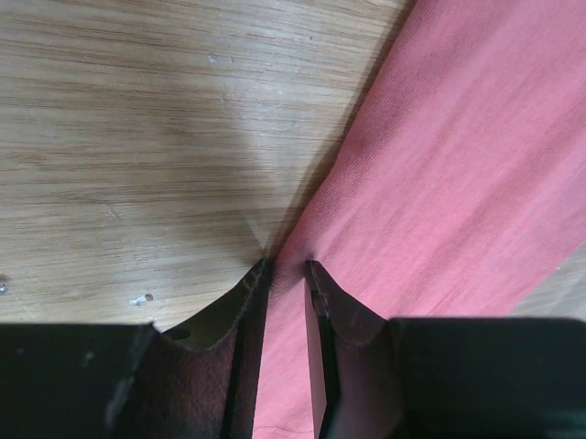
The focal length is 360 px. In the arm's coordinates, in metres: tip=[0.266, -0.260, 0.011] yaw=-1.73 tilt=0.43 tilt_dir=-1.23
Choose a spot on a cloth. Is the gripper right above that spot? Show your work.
Cloth: pixel (449, 206)
Going straight down, the gripper lands at: (285, 265)
Error right in the image ≈ 0.077 m
Error up in the image ≈ 0.012 m
Image right, in the arm's axes = (cos(yaw), sin(yaw)) = (cos(-1.73), sin(-1.73)) = (-0.159, -0.987)
Image up, in the arm's axes = (-sin(yaw), cos(yaw)) = (0.987, -0.159)
Move = error right * image right + error up * image up = 0.077 * (-0.159, -0.987) + 0.012 * (0.987, -0.159) = (0.000, -0.078) m
Target = tip + move = (0.266, -0.260) + (0.000, -0.078) = (0.266, -0.338) m
Distance to move = sqrt(0.000^2 + (-0.078)^2) = 0.078 m
Lined up (within 0.02 m)? 0.078 >= 0.02, so no
